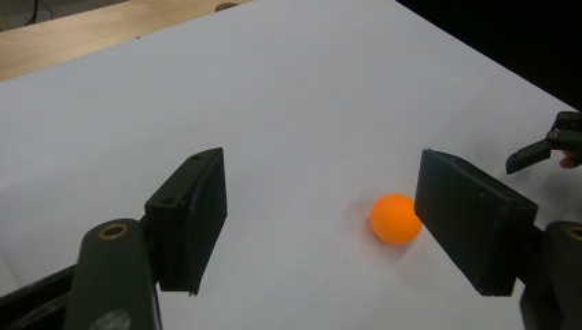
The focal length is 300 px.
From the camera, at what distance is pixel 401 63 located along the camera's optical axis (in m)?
0.401

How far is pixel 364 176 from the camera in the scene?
28.4 cm

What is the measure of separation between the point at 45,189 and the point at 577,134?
0.450m

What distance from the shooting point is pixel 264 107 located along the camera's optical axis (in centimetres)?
30.9

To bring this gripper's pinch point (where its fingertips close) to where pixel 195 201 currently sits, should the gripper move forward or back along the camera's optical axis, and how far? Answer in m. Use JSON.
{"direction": "back", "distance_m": 0.037}

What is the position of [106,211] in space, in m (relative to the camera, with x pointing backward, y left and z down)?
(-0.219, 0.137, 0.034)

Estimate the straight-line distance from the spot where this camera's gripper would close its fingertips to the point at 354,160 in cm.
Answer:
18.8

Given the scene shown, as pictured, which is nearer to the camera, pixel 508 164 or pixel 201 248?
pixel 201 248

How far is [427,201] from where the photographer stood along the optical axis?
0.100 metres

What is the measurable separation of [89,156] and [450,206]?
26.2 cm

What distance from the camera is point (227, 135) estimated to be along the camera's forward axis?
28.0 cm

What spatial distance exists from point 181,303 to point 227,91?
0.204 m

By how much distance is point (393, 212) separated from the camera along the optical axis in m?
0.226

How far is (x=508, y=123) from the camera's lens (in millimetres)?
373

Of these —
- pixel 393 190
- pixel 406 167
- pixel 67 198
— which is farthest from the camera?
pixel 406 167

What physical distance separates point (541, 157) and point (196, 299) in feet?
1.093

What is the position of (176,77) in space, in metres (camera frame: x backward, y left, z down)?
(-0.309, 0.119, -0.091)

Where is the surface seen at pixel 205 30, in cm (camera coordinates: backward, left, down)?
(-36.2, 10.5, -16.3)

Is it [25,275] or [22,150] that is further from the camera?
[22,150]

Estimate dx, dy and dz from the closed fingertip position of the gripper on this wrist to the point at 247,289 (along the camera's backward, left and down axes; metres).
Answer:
(-0.097, 0.040, 0.085)

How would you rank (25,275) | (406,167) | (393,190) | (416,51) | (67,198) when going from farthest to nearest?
(416,51)
(406,167)
(393,190)
(67,198)
(25,275)

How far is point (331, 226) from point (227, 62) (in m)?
0.217

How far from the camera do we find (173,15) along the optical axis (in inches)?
15.74

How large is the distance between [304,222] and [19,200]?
20.9 centimetres

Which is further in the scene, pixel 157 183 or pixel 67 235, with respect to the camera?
pixel 157 183

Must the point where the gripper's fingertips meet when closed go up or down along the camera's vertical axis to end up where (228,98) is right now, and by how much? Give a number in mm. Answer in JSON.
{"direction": "up", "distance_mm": 71}

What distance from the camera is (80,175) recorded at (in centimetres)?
23.1
